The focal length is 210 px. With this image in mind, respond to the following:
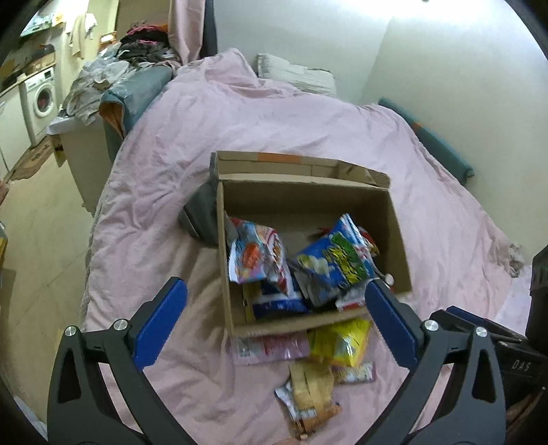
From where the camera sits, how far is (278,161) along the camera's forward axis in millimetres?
442

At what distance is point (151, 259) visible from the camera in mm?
293

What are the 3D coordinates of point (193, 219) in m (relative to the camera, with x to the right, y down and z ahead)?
(-0.139, 0.000, 0.342)

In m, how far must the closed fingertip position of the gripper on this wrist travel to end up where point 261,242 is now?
0.121

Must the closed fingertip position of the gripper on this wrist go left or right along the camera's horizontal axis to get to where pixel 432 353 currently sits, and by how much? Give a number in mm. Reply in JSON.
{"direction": "right", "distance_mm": 54}

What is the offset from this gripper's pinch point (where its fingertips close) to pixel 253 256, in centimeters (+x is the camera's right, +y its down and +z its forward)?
(-2.4, 0.7, 10.8)

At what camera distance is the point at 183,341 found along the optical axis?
22.7cm

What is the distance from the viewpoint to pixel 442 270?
0.417 meters

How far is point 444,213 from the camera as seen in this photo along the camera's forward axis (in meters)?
0.609

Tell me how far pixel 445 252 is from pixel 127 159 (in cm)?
83.1

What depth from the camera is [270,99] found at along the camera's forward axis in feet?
2.890

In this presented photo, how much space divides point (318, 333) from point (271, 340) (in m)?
0.067

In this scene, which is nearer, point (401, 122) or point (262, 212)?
point (262, 212)

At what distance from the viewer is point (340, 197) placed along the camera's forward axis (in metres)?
0.336

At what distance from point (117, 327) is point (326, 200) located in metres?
0.325

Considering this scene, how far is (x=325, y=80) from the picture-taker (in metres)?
1.330

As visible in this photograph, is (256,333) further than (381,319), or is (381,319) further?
(256,333)

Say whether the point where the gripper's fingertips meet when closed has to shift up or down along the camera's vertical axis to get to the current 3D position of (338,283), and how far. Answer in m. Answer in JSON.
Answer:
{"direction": "down", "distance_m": 0.050}

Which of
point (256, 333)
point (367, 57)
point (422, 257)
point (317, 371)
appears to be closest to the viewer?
point (256, 333)

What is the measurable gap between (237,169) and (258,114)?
0.470m

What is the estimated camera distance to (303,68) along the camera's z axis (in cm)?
130.1

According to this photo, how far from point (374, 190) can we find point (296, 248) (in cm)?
16.5

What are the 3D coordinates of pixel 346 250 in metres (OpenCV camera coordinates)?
(0.096, 0.041, 0.270)

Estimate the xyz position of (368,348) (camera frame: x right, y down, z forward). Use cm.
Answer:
(15.6, 21.6, 28.1)

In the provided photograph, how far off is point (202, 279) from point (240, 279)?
0.370ft

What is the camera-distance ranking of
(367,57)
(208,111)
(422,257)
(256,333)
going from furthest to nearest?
(367,57) > (208,111) > (422,257) > (256,333)
